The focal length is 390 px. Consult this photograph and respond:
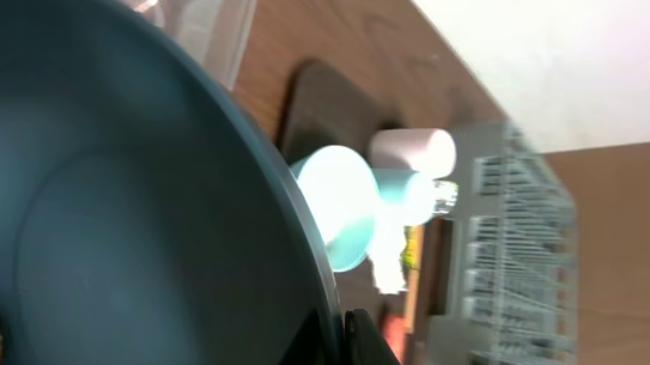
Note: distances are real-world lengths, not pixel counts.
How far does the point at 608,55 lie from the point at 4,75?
81.2 centimetres

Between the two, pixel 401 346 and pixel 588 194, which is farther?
pixel 588 194

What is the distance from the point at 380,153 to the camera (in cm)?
47.7

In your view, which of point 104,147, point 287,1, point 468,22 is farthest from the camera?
point 468,22

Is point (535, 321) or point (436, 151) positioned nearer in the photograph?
point (436, 151)

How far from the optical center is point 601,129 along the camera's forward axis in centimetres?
89.6

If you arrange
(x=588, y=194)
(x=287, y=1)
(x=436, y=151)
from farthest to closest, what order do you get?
(x=588, y=194) → (x=436, y=151) → (x=287, y=1)

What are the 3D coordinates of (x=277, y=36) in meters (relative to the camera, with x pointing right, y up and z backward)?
(-0.047, 0.145, -0.390)

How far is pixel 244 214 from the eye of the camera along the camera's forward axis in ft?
0.357

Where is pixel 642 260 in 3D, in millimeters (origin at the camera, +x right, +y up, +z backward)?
(740, -182, -869)

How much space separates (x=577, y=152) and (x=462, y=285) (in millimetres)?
717

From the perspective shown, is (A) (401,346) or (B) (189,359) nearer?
(B) (189,359)

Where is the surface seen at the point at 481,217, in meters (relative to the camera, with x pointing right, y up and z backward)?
(0.234, -0.052, -0.570)

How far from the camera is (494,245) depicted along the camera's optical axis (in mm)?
548

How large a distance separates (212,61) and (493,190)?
46.8cm

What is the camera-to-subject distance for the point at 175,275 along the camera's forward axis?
0.120m

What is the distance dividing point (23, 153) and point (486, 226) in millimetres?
557

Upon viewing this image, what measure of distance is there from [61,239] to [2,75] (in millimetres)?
51

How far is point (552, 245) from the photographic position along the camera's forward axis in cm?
84.7

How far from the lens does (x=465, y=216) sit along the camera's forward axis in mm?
586

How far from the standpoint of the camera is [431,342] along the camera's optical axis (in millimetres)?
558

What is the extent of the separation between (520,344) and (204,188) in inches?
33.10

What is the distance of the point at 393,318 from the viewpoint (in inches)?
18.30
